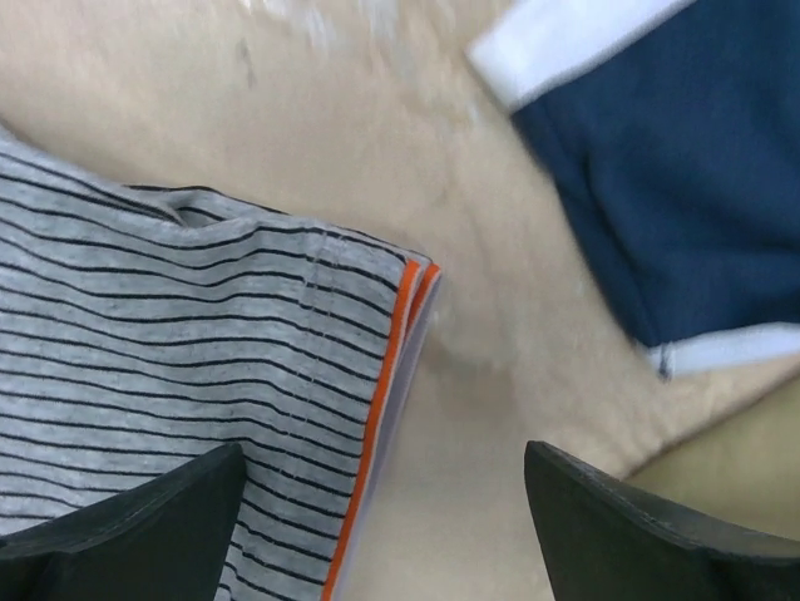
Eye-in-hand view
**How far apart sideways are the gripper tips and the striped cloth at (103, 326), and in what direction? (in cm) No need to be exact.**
7 cm left

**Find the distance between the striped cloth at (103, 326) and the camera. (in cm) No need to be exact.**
roughly 14 cm

